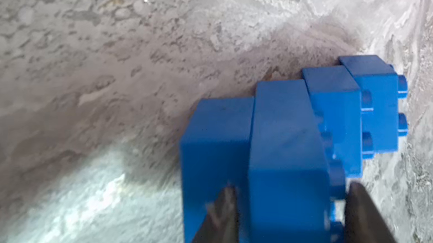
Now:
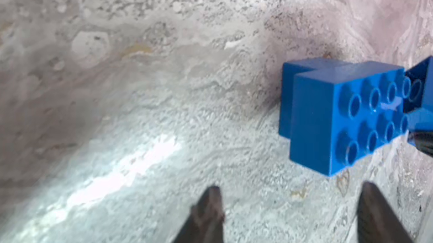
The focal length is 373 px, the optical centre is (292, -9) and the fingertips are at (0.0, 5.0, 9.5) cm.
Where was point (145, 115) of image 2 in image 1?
out of view
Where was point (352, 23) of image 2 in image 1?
[311, 23]
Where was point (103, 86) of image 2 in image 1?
out of view
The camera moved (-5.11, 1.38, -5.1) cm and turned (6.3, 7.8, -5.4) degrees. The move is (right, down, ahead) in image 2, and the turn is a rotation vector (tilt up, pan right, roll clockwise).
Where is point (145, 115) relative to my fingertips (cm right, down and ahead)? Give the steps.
In image 1: out of view, so can't triangulate
Depth ≈ 11.9 cm
Right of the camera ≈ -4.7 cm
Down from the camera ≈ 3.7 cm
Offset = (right, down, depth) − fingertips = (-4.7, 3.7, 11.9) − (0.0, 5.0, 9.5) = (-4.7, -1.3, 2.4) cm
Would the fingertips close on that exact spot? no
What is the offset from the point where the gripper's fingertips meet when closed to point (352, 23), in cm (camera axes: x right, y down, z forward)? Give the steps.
In image 1: (311, 23)
Lens distortion: small
With the camera's turn undone = (311, 23) rotated by (-6.3, -7.8, 5.4) degrees = (255, 64)
Shift in x = 255 − 352 = -97 px
Pixels from centre = 255 − 292 = -37 px
Depth = (focal length × move right − pixels from centre × move ahead) / shift = (373 × (-5.11) − (-37) × (-5.1)) / (-97) = (-1906.03 − 188.7) / (-97) = -2094.73 / (-97) = 21.6 cm
Right of the camera = (x − centre x) × depth / focal length = (352 − 292) × 21.6 / 373 = 3.5 cm
Down from the camera = (y − centre y) × depth / focal length = (23 − (-9)) × 21.6 / 373 = 1.9 cm
Offset = (right, down, depth) − fingertips = (3.5, 1.9, 21.6) − (0.0, 5.0, 9.5) = (3.5, -3.1, 12.1) cm
Would the fingertips close on that exact spot? no
